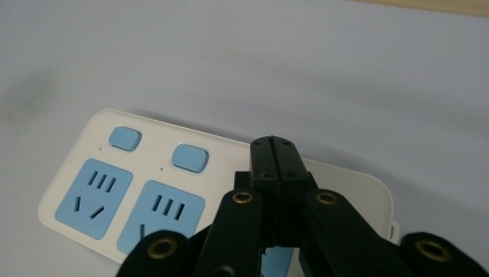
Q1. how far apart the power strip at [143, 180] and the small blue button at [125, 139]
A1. 0.028 m

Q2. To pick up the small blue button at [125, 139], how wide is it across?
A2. 0.012 m

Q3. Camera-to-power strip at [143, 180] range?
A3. 0.125 m

